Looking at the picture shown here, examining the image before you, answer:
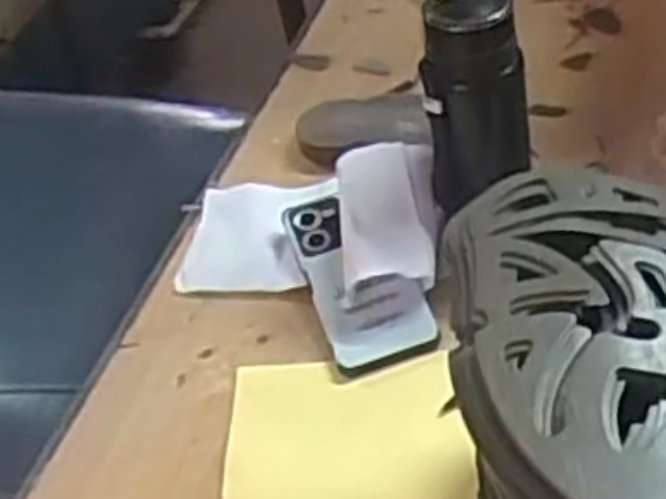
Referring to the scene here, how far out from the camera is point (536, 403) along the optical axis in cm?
51.4

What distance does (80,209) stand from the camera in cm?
145.8

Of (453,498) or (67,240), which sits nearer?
(453,498)

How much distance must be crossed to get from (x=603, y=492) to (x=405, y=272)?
377 millimetres

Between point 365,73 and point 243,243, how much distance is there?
27.7 cm

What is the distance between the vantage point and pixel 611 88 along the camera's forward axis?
1.096 meters

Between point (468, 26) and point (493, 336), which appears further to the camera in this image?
point (468, 26)

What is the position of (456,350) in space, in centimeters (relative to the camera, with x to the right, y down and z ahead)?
(6.5, 5.1, 56.8)

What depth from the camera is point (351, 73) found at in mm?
1153

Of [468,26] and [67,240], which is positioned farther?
[67,240]

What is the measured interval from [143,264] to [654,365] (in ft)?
3.058

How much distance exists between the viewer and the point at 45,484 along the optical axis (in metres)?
0.812

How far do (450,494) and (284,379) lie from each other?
0.169 m

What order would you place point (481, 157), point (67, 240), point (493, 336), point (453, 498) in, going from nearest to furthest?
1. point (493, 336)
2. point (453, 498)
3. point (481, 157)
4. point (67, 240)

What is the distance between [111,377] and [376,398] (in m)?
0.217

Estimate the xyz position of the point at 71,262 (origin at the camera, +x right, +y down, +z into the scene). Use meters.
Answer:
(-0.314, 0.014, 1.398)

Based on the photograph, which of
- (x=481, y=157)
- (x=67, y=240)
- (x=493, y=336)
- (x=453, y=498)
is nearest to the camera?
(x=493, y=336)

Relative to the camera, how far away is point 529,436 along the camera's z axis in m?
0.499

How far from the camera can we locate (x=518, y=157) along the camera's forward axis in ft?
2.794

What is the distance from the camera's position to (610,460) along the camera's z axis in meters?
0.486

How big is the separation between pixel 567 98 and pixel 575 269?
539mm

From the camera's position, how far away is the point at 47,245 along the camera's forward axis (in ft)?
4.664

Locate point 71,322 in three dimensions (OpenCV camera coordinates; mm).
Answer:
(-305, 85, 1362)
